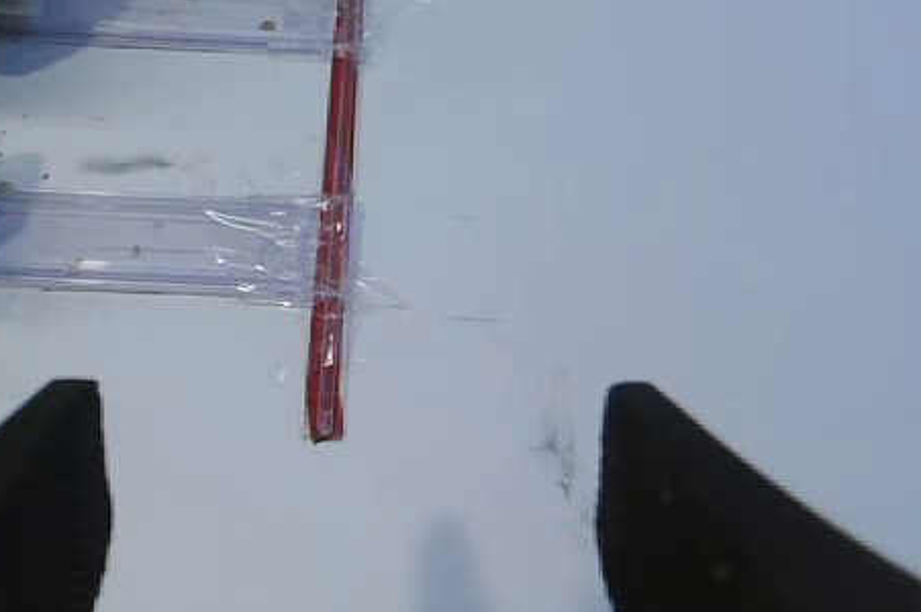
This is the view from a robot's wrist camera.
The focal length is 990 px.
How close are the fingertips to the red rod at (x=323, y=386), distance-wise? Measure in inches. 7.5
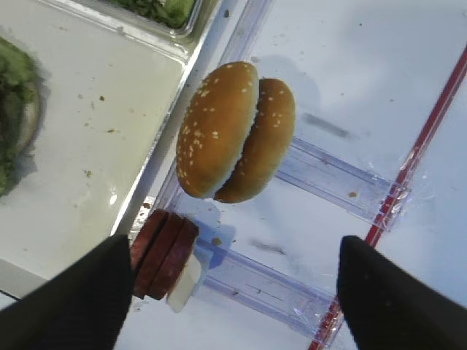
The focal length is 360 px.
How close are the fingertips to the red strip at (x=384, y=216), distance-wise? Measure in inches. 8.5
